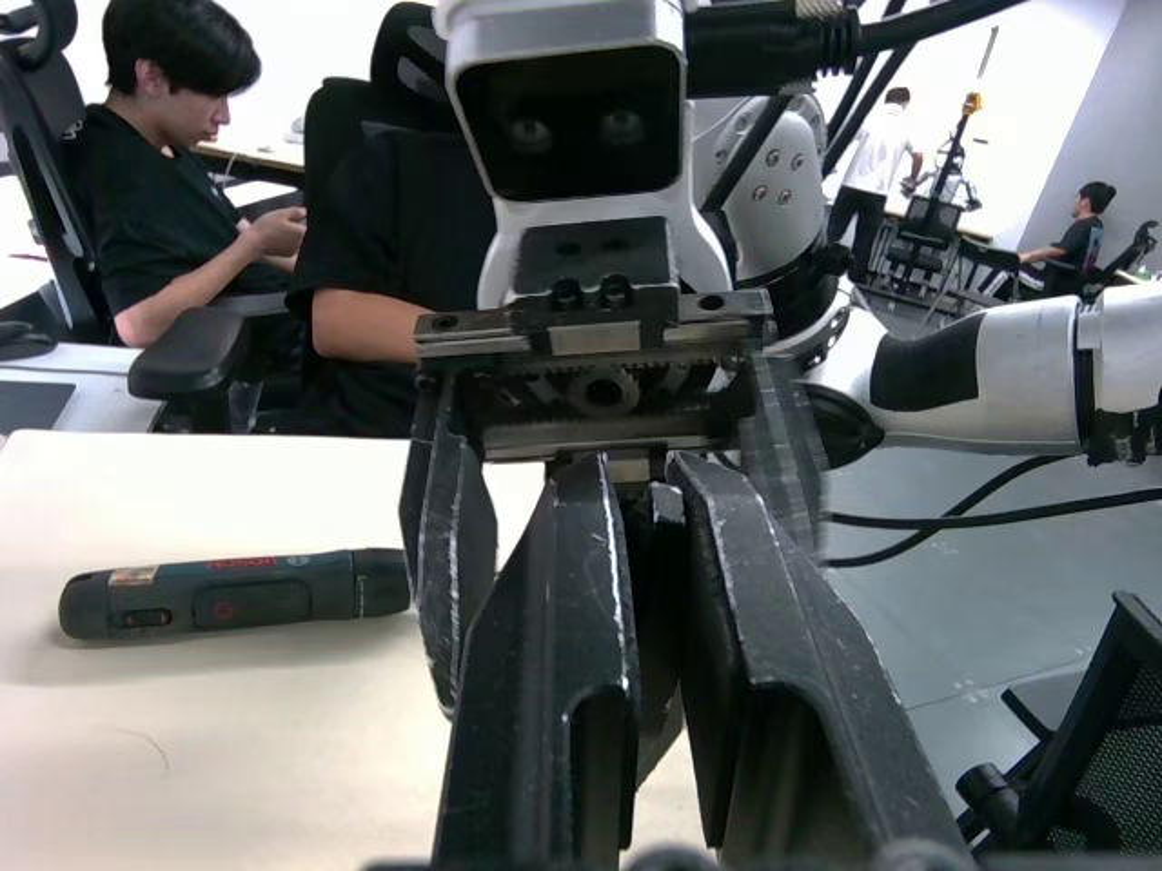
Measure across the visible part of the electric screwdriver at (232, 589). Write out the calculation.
Physical span ≈ 3.6 cm
Endpoints: (230, 558), (236, 629)
Span in pixels = sqrt((236 - 230)^2 + (629 - 558)^2) = 71 px
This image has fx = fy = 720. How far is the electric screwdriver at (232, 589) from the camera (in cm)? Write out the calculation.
Depth = focal length * physical span / span in pixels = 720 * 3.6 / 71 = 36.5 cm
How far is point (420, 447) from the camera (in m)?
0.135
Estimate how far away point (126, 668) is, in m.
0.340
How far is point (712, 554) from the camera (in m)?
0.069
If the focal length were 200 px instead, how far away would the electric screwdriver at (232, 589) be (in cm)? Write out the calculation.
Depth = focal length * physical span / span in pixels = 200 * 3.6 / 71 = 10.1 cm
